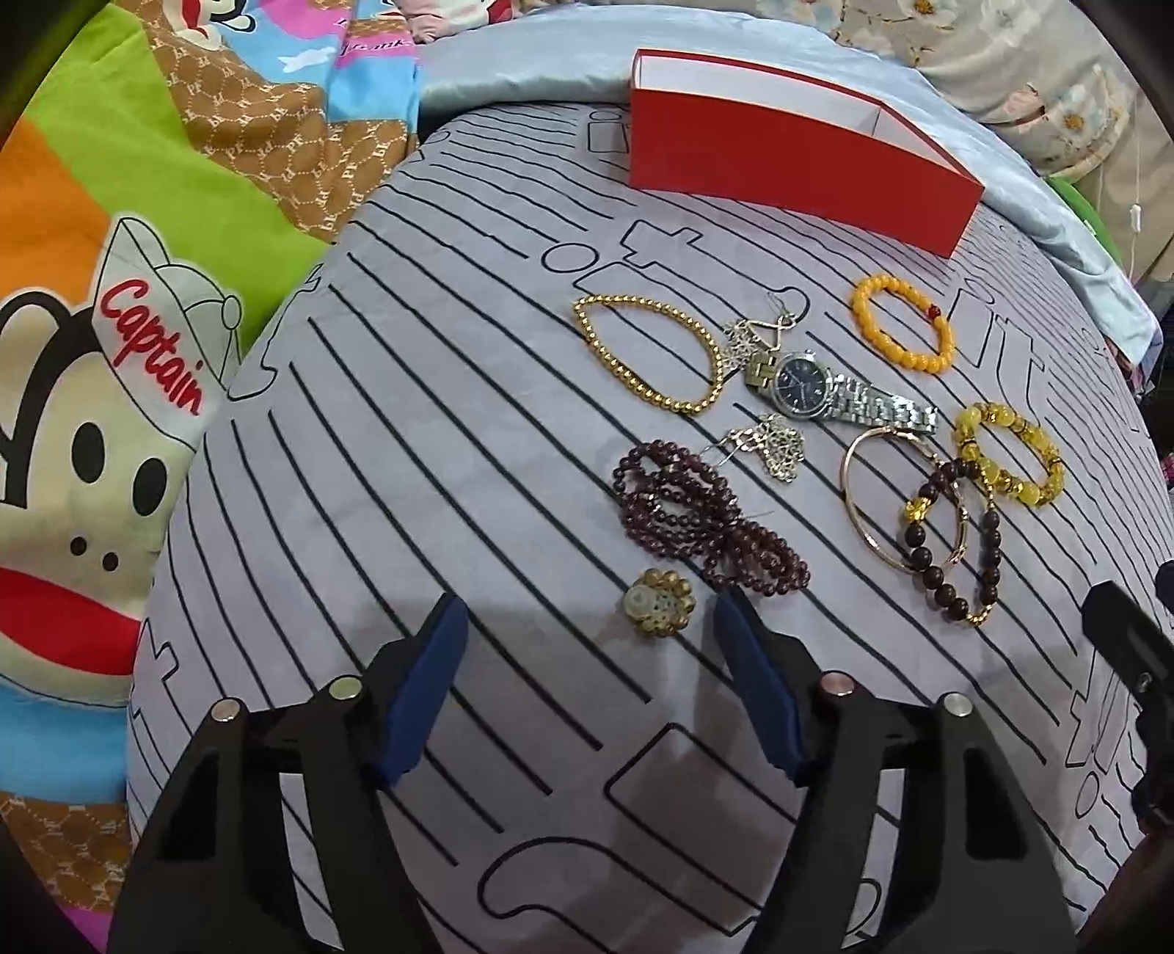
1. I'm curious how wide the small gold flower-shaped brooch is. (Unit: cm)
1.8 cm.
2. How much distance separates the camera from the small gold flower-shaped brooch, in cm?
12.0 cm.
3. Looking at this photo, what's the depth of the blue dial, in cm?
14.8 cm.
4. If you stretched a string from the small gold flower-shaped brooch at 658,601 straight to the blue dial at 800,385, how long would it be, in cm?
9.3 cm.
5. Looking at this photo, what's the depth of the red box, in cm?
17.9 cm.
